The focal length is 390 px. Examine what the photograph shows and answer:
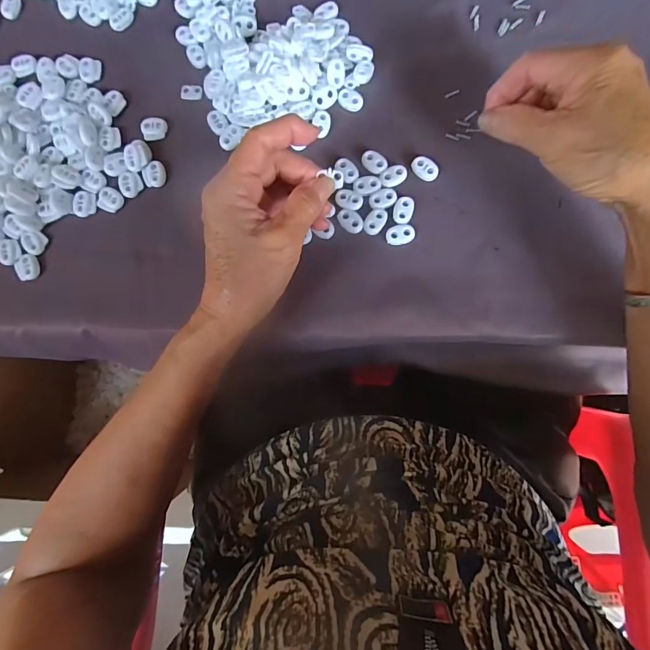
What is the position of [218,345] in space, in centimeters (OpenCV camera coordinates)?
(-6.8, 1.3, 24.7)

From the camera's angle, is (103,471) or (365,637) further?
(103,471)

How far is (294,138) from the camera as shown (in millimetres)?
244

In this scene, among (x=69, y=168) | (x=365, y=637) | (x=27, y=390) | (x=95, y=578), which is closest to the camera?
(x=365, y=637)

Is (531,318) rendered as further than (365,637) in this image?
Yes

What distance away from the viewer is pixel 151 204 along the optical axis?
33.7cm

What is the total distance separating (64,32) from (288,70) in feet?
0.733

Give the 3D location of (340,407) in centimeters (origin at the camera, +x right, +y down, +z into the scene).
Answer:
(1.6, 9.1, 43.0)

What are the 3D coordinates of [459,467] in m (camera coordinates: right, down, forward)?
(0.098, 0.105, 0.290)

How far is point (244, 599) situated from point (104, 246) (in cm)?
28.8

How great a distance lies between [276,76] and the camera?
1.058 ft

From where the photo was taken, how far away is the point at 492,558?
0.235 meters

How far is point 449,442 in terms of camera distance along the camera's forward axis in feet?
1.015

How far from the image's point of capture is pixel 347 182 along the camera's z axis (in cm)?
32.4

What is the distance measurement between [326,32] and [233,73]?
86mm

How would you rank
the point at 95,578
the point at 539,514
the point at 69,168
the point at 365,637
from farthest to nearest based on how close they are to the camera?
the point at 69,168
the point at 539,514
the point at 95,578
the point at 365,637

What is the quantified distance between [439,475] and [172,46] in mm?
422

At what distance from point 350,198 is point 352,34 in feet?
0.512

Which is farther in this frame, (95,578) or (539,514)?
(539,514)

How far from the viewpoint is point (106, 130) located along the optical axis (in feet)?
1.121

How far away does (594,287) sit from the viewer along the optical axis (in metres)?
0.299

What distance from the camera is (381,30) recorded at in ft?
1.147

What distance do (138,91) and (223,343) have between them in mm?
263
